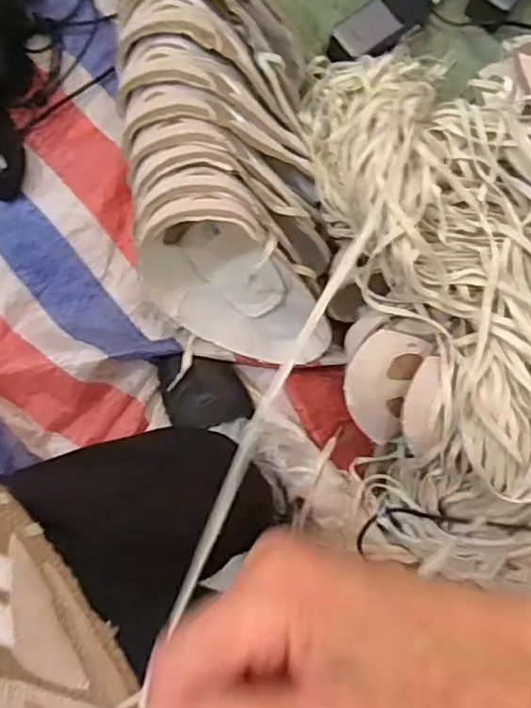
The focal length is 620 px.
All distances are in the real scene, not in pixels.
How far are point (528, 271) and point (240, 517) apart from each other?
0.359 m

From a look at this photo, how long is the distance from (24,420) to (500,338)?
0.519 m

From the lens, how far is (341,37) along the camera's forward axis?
75.6 centimetres

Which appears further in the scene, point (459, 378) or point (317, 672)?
point (459, 378)

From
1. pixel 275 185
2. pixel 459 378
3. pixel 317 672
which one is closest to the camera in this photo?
pixel 317 672

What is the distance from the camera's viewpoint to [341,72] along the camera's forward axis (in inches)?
29.32

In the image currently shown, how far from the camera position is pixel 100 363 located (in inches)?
27.75

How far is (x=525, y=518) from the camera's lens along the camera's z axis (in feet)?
1.959

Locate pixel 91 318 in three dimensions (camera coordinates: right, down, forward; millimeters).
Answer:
(-211, -44, 734)

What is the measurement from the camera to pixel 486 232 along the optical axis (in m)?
0.596

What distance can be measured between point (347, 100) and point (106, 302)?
14.57 inches

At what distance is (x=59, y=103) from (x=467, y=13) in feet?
1.754

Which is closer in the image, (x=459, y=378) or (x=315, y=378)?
(x=459, y=378)

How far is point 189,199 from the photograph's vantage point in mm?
620

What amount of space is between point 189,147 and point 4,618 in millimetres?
488

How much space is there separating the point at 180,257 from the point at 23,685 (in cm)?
48.2

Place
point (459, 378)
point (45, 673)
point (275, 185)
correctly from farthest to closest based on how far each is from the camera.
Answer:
1. point (275, 185)
2. point (459, 378)
3. point (45, 673)

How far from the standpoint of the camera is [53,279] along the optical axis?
74.2cm

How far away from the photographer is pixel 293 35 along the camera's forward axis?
71.2 centimetres

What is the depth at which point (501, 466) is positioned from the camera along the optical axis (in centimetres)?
57.0

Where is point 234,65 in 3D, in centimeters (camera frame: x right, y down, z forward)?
(-3.5, -31.5, 66.1)

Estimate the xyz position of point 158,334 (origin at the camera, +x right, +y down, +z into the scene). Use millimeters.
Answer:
(-134, -25, 758)

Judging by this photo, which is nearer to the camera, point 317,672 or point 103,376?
point 317,672
